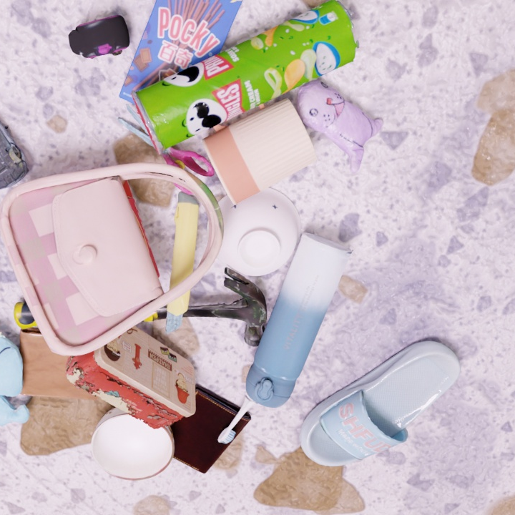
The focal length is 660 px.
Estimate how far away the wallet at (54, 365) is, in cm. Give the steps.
Edge pixels: (21, 393), (87, 393)
Physical span across the line of sight ≈ 9.1 cm
Span in pixels = 87 - 21 = 66 px
Depth = focal length * physical span / span in pixels = 660 * 9.1 / 66 = 91.0 cm
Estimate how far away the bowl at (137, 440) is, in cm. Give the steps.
Edge pixels: (92, 434), (170, 461)
Physical span across the line of sight ≈ 11.5 cm
Span in pixels = sqrt((170 - 92)^2 + (461 - 434)^2) = 83 px
Depth = focal length * physical span / span in pixels = 660 * 11.5 / 83 = 91.4 cm
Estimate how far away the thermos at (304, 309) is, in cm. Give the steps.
Edge pixels: (328, 239), (261, 404)
Physical span across the line of sight ≈ 22.0 cm
Span in pixels = sqrt((328 - 261)^2 + (404 - 239)^2) = 178 px
Depth = focal length * physical span / span in pixels = 660 * 22.0 / 178 = 81.6 cm
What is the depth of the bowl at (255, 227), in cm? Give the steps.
Edge pixels: (263, 190), (263, 275)
Physical span across the line of sight ≈ 10.3 cm
Span in pixels = 275 - 190 = 85 px
Depth = focal length * physical span / span in pixels = 660 * 10.3 / 85 = 80.0 cm
